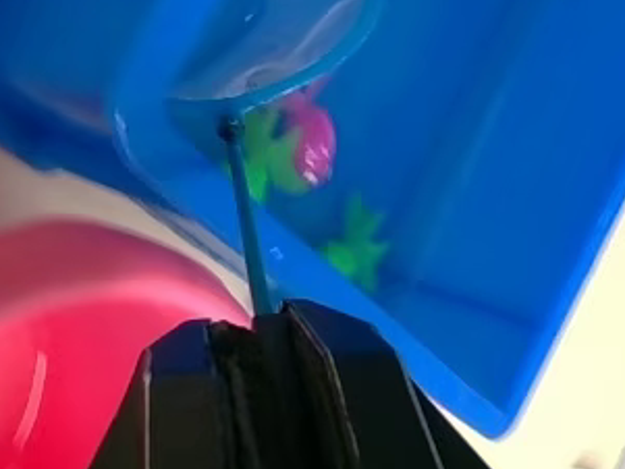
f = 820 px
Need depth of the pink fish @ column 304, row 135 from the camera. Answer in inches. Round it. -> 9
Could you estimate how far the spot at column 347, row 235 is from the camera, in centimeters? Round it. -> 27
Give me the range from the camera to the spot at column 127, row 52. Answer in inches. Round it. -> 5
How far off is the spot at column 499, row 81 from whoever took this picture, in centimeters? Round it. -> 31
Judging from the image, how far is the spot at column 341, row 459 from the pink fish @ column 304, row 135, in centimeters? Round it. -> 18
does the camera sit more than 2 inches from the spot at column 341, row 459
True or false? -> True.
